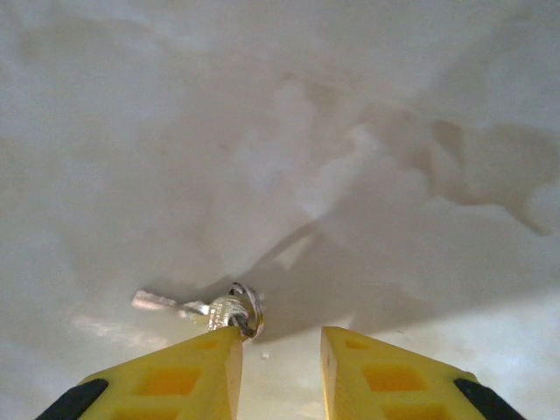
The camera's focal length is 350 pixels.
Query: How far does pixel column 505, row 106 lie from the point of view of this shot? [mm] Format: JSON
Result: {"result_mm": 95}
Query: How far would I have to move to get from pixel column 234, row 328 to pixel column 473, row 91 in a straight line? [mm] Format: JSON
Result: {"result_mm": 91}
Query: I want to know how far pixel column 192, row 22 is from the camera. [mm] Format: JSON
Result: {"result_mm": 90}
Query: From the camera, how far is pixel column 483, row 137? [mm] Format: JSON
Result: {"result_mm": 96}
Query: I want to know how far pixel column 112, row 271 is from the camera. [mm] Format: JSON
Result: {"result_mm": 94}
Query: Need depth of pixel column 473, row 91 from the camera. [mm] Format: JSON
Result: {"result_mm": 95}
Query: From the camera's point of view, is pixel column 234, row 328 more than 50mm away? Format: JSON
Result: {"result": true}
